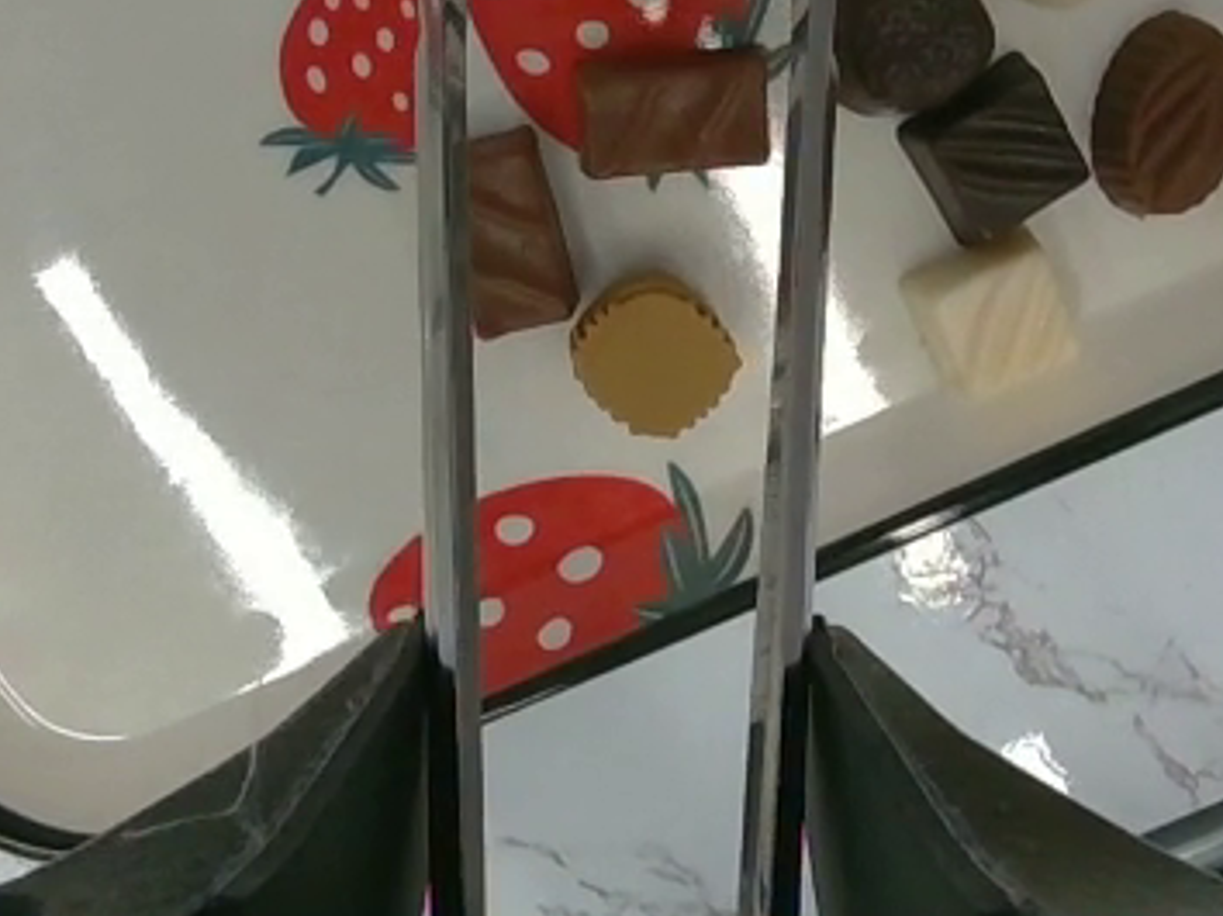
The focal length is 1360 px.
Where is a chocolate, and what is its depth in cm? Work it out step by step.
Pixel: (906, 8)
Edge pixels: (837, 17), (986, 17)
Apparent size = 986 − 837 = 149 px
Real size ≈ 2.6 cm
Depth = focal length × real size / apparent size = 1360 × 2.6 / 149 = 23.7 cm
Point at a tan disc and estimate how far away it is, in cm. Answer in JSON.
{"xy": [654, 350], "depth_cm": 24.8}
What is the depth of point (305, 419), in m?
0.27
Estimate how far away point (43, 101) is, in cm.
24.5
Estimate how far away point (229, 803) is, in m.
0.09
